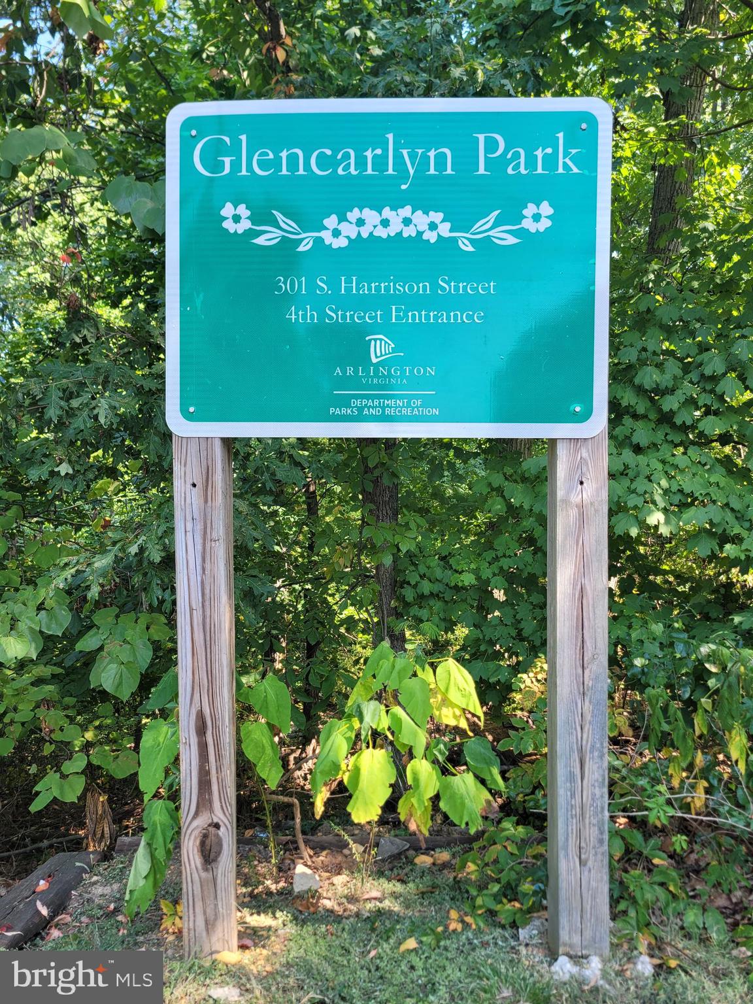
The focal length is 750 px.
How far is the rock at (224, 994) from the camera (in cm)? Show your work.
Edges: (207, 993), (241, 993)
Physical size ≈ 8.7 cm
Size in pixels = 241 − 207 = 34 px
Distance from the camera = focal length × physical size / size in pixels = 750 × 8.7 / 34 = 191.9 cm
